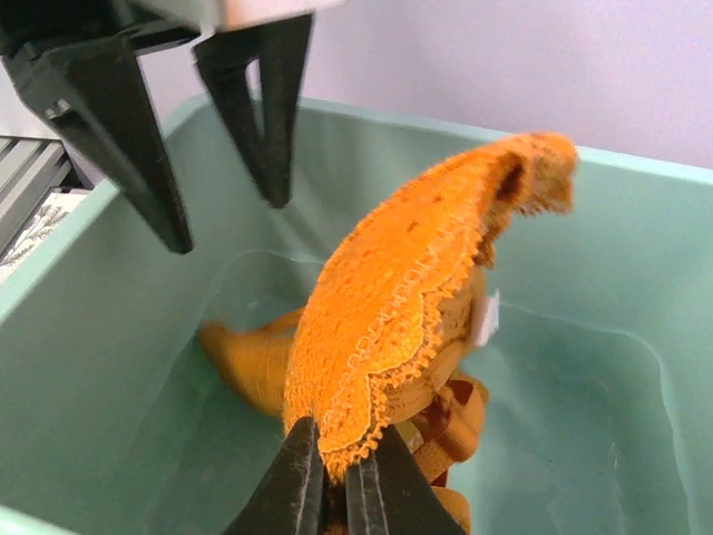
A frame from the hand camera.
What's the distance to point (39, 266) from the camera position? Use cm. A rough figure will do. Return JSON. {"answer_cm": 16}
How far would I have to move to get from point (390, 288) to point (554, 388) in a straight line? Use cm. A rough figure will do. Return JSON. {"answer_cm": 26}
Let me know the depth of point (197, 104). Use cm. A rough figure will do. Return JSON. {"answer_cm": 23}
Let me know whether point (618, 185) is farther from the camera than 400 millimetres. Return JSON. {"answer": false}
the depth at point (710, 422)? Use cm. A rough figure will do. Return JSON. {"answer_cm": 22}
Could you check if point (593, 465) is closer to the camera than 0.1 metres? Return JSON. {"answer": false}
